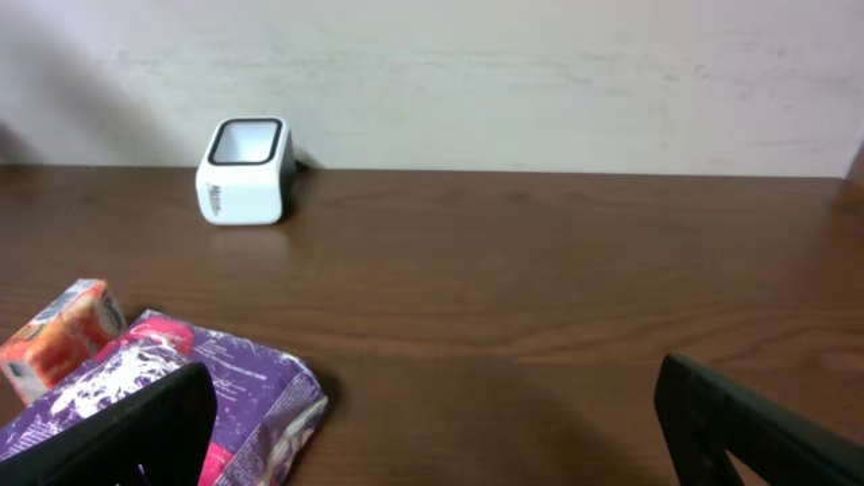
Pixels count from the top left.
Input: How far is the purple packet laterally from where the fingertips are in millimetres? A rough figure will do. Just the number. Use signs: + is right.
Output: -79
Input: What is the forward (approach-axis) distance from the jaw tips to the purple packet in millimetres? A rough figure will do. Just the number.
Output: 95
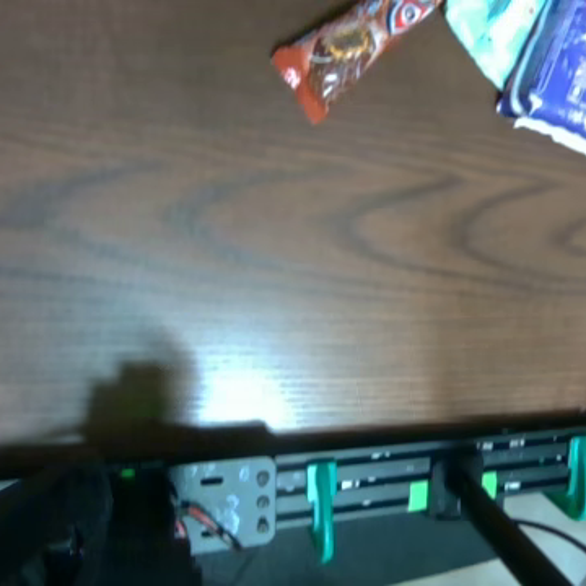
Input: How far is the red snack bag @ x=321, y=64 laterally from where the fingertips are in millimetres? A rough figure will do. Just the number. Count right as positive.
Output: -26
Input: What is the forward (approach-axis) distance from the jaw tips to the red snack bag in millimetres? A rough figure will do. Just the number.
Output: 308
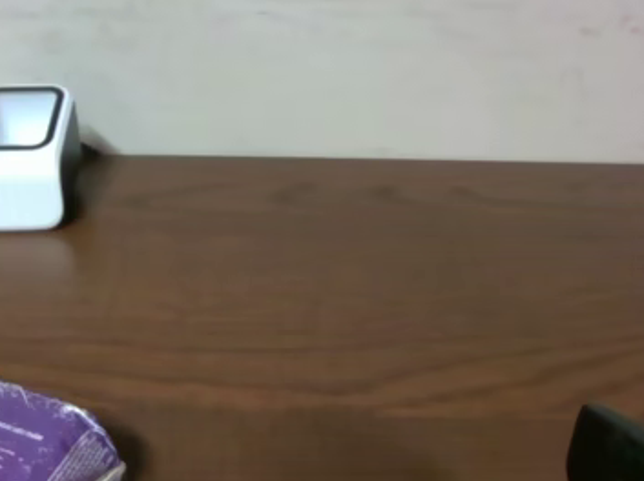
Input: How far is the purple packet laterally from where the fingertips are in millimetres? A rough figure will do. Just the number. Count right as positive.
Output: -79
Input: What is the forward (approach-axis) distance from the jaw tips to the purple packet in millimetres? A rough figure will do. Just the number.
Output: 94
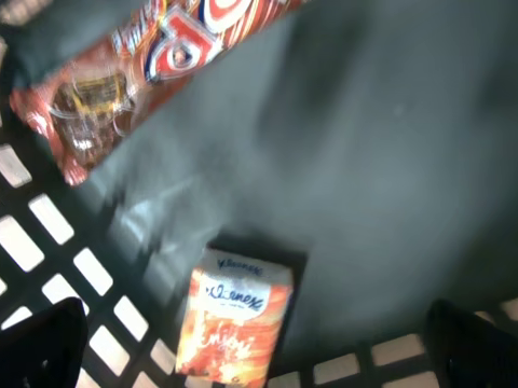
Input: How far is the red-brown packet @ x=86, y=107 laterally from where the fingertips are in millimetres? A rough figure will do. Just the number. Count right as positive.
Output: -81
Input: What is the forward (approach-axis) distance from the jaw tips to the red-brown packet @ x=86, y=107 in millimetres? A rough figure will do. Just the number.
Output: 101
